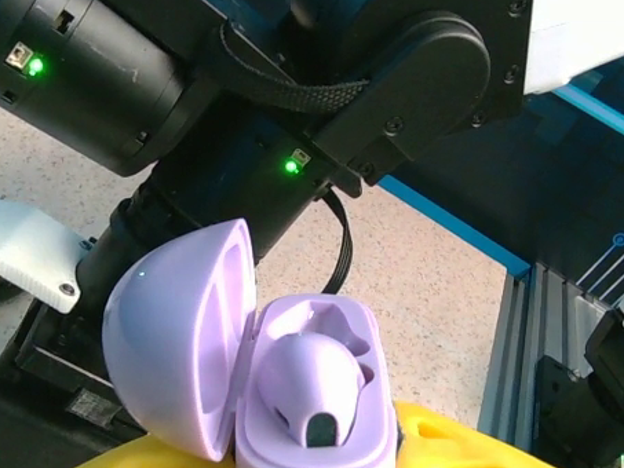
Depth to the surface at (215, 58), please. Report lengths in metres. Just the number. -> 0.158
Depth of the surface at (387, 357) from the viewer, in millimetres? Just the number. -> 467
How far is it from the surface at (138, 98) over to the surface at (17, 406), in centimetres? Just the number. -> 12.0
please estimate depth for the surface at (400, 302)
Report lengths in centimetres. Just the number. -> 53.8
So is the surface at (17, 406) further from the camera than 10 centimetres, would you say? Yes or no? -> Yes
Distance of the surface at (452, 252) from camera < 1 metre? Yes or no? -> Yes
